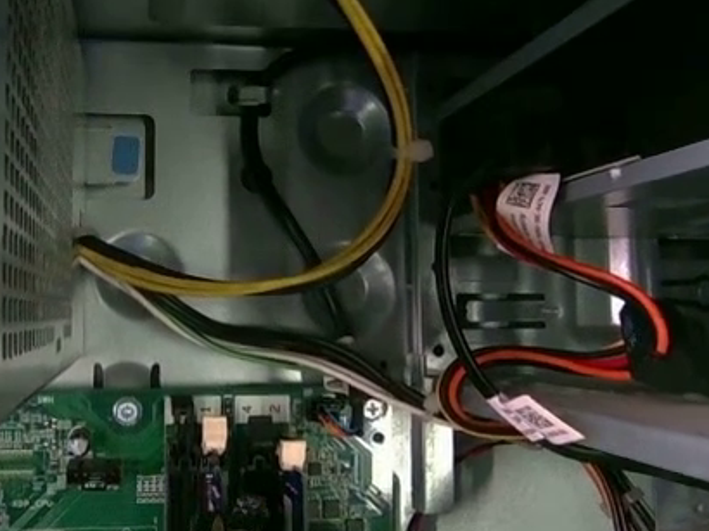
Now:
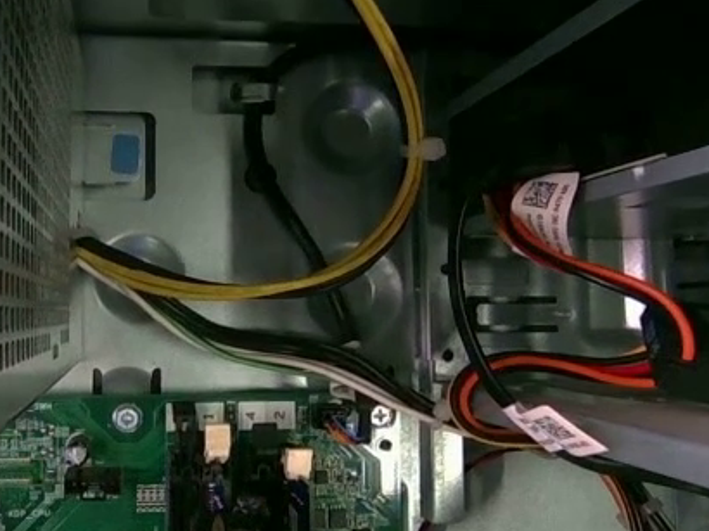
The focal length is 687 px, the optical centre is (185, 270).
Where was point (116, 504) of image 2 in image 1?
[117, 494]
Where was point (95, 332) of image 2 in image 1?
[96, 328]
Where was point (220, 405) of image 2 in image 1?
[217, 399]
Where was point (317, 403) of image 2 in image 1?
[311, 397]
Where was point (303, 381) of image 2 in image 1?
[298, 375]
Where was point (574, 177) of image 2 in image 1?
[555, 178]
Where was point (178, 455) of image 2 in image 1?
[177, 446]
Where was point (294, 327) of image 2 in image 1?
[290, 323]
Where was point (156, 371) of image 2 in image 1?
[155, 365]
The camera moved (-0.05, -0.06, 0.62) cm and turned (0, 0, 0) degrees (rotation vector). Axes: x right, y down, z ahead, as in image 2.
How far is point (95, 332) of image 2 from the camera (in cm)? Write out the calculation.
Same point in image 1: (96, 328)
Lens distortion: small
With the camera's turn undone = (96, 328) rotated by (0, 0, 0) degrees = (96, 328)
Shift in y = 328 − 332 = -4 px, too small to triangulate
Estimated depth ≈ 20.4 cm
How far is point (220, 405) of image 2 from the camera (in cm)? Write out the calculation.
Same point in image 1: (217, 399)
Lens distortion: small
With the camera's turn undone = (217, 399) rotated by (0, 0, 0) degrees = (217, 399)
Shift in y = 399 − 405 = -6 px, too small to triangulate
Estimated depth ≈ 19.5 cm
